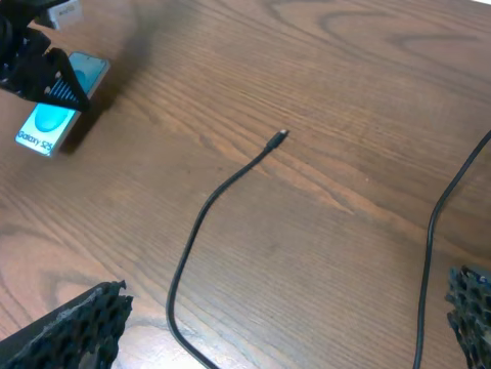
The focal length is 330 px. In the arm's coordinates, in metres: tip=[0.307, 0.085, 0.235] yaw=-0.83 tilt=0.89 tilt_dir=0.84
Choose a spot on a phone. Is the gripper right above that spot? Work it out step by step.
Phone: at (51, 119)
Spot straight below the gripper: (308, 333)
Offset right in the picture ≈ -0.309 m
Offset up in the picture ≈ 0.238 m
Picture right, in the arm's axes = (cos(yaw), sin(yaw)) = (cos(-0.83), sin(-0.83)) = (0.675, -0.738)
Picture up, in the arm's axes = (-sin(yaw), cos(yaw)) = (0.738, 0.675)
Move = offset right × picture right + offset up × picture up = -0.309 × (0.675, -0.738) + 0.238 × (0.738, 0.675) = (-0.033, 0.389) m
Target = tip + move = (0.307, 0.085) + (-0.033, 0.389) = (0.274, 0.474) m
Length of the move = √((-0.033)² + 0.389²) = 0.390 m
Lined up (within 0.02 m)? 0.390 ≥ 0.02, so no
